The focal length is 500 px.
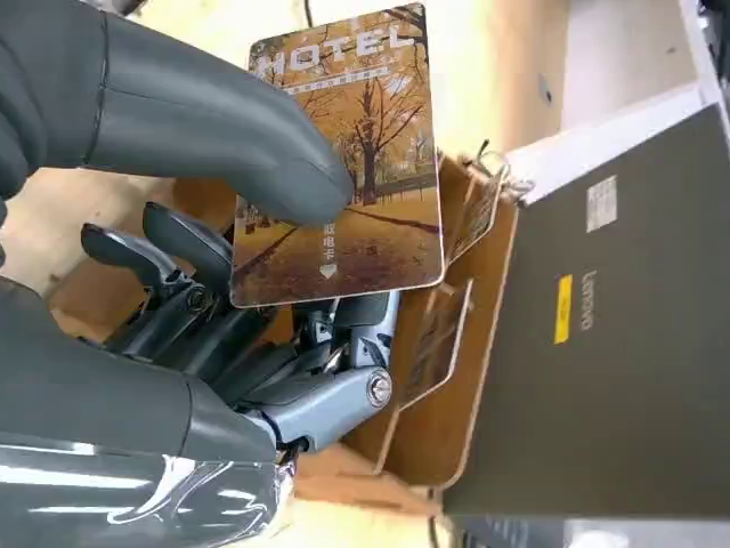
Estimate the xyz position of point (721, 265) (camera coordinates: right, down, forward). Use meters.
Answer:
(0.243, -0.006, 0.345)

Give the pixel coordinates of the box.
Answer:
(430, 388)

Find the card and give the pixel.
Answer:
[349,158]

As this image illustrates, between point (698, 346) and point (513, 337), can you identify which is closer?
point (698, 346)

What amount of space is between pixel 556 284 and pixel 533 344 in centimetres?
6.4

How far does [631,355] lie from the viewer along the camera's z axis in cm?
35.5

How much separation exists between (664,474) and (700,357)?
7.8 centimetres

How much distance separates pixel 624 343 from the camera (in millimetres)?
365

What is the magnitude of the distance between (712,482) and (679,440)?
0.03 m

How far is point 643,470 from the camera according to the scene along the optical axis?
29.8cm

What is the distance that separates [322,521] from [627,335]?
25.6cm

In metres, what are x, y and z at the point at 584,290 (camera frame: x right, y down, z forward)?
(0.188, 0.014, 0.431)

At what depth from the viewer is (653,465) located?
29.7cm

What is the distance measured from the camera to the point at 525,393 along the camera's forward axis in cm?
41.0

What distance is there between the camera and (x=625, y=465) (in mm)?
309

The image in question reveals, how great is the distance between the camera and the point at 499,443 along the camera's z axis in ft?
1.31

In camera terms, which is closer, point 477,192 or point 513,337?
point 477,192

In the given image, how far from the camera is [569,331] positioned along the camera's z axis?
41.3cm
